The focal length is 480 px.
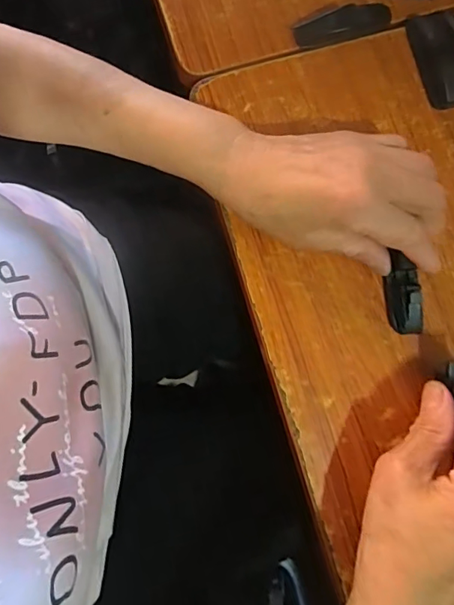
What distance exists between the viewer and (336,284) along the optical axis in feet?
1.109

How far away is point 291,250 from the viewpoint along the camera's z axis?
337 mm

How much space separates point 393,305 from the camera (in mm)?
333

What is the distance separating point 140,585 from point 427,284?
21.24 inches

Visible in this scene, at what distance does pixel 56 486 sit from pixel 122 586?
469mm

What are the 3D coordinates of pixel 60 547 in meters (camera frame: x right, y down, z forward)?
(-0.082, 0.111, 0.261)

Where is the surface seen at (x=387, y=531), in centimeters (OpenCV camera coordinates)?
(8.2, 11.2, 29.6)

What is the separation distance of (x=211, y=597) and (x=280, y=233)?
0.545 metres

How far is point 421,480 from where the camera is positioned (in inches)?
11.78

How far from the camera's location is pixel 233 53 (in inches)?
12.95

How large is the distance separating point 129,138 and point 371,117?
18.0 cm

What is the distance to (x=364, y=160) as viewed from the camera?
275 millimetres

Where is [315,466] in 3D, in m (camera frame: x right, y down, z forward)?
(0.053, 0.094, 0.338)

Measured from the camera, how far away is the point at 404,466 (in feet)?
0.997

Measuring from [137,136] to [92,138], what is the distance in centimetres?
3.6

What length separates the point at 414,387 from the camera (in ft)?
1.139

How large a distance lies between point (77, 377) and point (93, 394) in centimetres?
1.8

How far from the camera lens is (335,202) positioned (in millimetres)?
274
